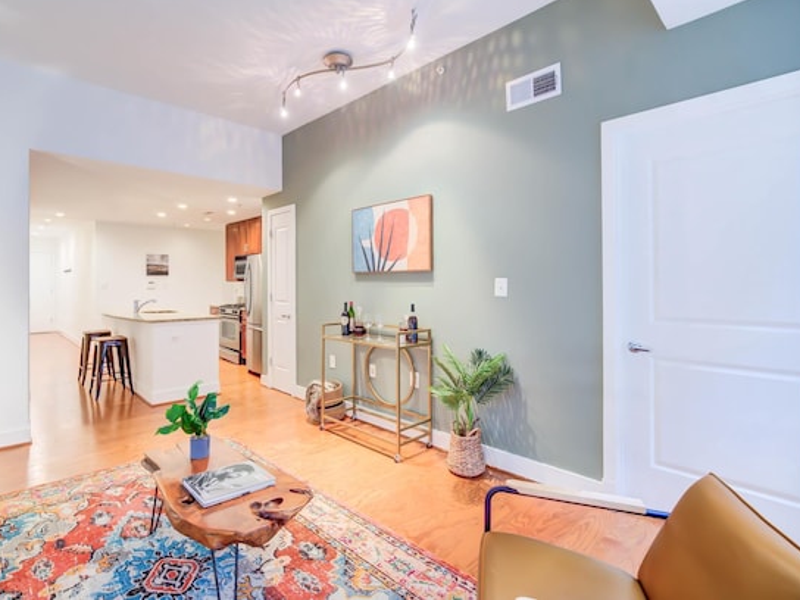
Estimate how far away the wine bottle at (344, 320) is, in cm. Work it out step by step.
Opposite edges: (345, 301), (345, 336)
True size ≈ 29.5 cm
Size in pixels = 336 − 301 = 35 px
Focal length ≈ 420 px
Distance = focal length × true size / size in pixels = 420 × 29.5 / 35 = 354.0 cm
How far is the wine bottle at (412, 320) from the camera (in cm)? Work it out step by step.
Opposite edges: (412, 302), (412, 343)
True size ≈ 30.2 cm
Size in pixels = 343 − 302 = 41 px
Distance = focal length × true size / size in pixels = 420 × 30.2 / 41 = 309.4 cm
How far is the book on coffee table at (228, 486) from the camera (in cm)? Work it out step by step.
Opposite edges: (189, 494), (266, 469)
True size ≈ 31.5 cm
Size in pixels = √((266 − 189)² + (494 − 469)²) = 81 px
Distance = focal length × true size / size in pixels = 420 × 31.5 / 81 = 163.3 cm
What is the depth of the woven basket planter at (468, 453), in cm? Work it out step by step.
Opposite edges: (475, 428), (475, 477)
True size ≈ 31.2 cm
Size in pixels = 477 − 428 = 49 px
Distance = focal length × true size / size in pixels = 420 × 31.2 / 49 = 267.4 cm
